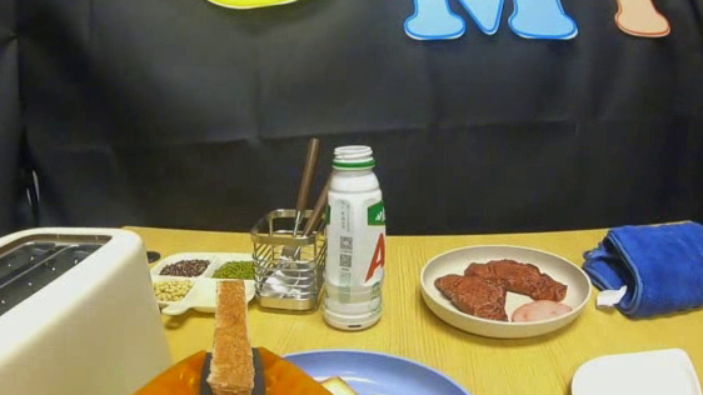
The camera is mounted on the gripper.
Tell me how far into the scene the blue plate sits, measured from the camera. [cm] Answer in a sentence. The distance from the camera to the blue plate is 28 cm.
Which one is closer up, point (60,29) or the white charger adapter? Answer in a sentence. I can't answer that: there isn't a white charger adapter in the photo.
